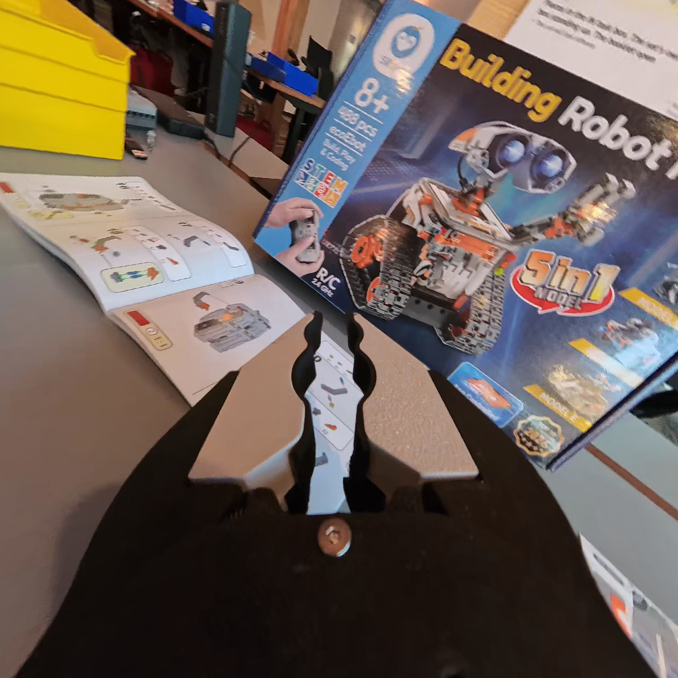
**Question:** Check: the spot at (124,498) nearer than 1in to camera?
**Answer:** no

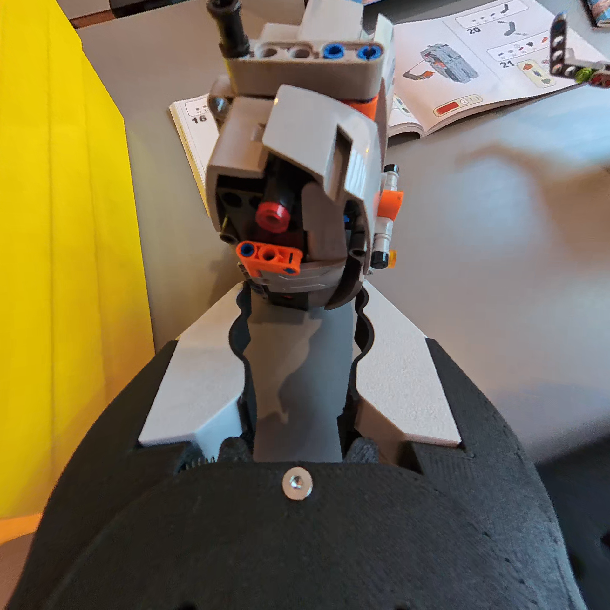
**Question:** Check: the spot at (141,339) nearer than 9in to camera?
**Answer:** yes

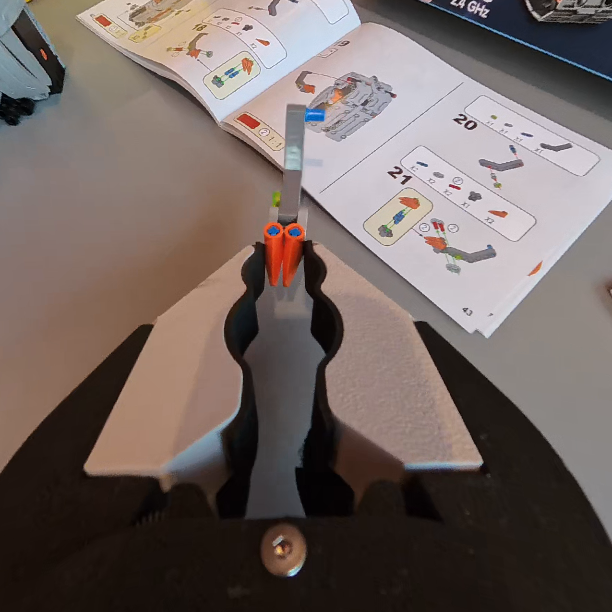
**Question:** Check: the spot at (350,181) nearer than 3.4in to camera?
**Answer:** no

